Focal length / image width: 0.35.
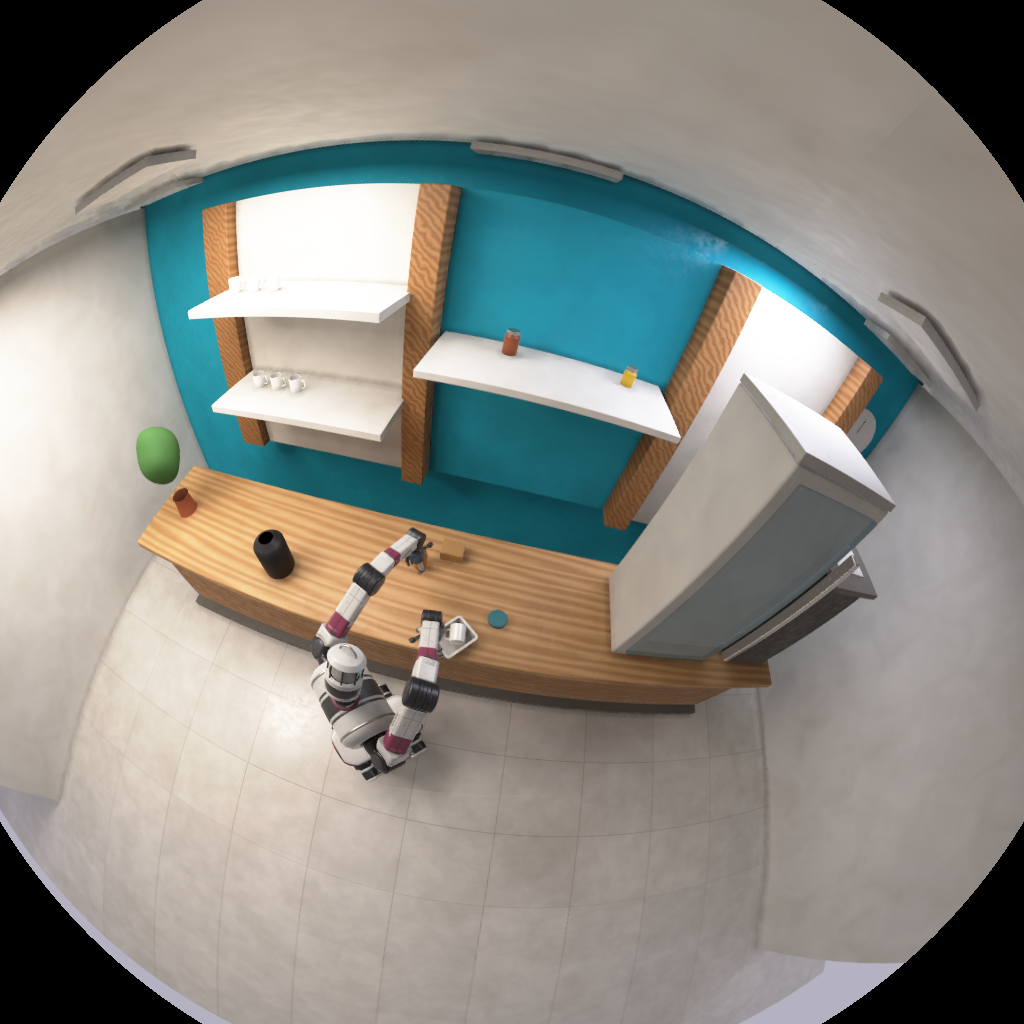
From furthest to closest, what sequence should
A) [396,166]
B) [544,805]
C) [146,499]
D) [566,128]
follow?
1. [146,499]
2. [544,805]
3. [396,166]
4. [566,128]

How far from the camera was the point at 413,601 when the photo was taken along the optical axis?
1828 millimetres

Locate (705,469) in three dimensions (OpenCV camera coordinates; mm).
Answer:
(796, -175, 1332)

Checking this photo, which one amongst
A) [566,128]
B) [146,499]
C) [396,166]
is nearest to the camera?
[566,128]

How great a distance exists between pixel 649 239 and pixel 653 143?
754 millimetres

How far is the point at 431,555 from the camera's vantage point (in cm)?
204.2

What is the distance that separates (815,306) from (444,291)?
86.29 inches

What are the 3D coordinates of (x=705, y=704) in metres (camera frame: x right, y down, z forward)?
(1.756, 1.747, 2.625)

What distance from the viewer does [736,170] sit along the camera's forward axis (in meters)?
0.51

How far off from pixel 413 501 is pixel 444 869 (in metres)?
2.92

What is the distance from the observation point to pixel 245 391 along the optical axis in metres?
1.74

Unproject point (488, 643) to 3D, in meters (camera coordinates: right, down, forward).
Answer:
(-0.120, 0.673, 1.761)

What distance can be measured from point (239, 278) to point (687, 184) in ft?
7.27

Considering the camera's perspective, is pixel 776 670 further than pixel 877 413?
Yes

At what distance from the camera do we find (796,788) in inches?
68.18

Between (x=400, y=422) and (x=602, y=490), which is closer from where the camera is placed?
(x=400, y=422)

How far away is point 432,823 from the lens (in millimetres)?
1724

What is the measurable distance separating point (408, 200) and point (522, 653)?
2.32 m

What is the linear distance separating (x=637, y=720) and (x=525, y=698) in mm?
974

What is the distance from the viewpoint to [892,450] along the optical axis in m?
1.72

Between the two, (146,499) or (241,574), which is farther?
(146,499)

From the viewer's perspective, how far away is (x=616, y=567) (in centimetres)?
225.4

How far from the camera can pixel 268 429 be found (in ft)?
7.58
